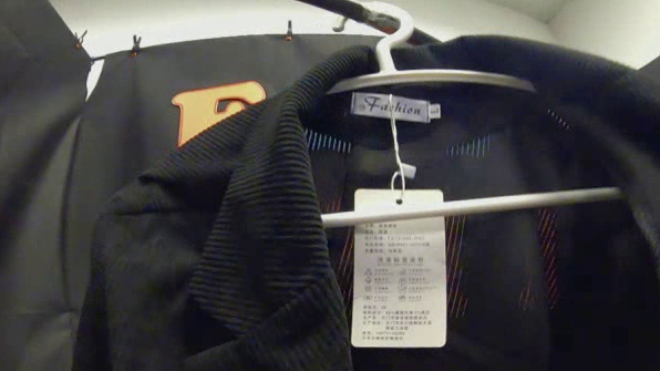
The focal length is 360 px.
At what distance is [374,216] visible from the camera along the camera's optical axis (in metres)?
0.173

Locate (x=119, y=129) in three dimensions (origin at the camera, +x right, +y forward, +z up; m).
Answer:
(-0.632, 0.938, 0.220)

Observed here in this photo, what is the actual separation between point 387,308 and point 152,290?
0.377 ft

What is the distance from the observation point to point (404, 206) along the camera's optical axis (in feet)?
0.575

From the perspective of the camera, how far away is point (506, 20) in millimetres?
1912

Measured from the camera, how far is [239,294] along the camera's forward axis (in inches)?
5.40

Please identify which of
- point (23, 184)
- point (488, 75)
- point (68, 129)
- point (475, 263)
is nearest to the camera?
point (475, 263)

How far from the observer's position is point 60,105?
2.689 ft

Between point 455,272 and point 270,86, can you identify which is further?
point 270,86

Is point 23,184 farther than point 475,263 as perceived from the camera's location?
Yes

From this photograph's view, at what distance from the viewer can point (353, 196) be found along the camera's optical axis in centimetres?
18.7

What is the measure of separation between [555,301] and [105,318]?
0.224 m

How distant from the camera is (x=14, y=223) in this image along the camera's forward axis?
0.597m

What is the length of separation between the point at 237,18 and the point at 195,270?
139.3 centimetres

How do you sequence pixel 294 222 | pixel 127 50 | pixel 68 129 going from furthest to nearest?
pixel 127 50 > pixel 68 129 > pixel 294 222

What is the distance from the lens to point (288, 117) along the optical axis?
163mm

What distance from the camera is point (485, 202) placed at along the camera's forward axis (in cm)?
16.7

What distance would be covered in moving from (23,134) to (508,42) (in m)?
1.003

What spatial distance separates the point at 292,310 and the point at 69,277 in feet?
2.905

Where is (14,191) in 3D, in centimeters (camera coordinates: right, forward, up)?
(-75.5, 61.0, 2.2)

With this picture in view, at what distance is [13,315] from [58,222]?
32.8cm

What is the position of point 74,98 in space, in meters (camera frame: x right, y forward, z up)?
(-0.798, 0.897, 0.360)

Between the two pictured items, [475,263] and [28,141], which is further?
[28,141]
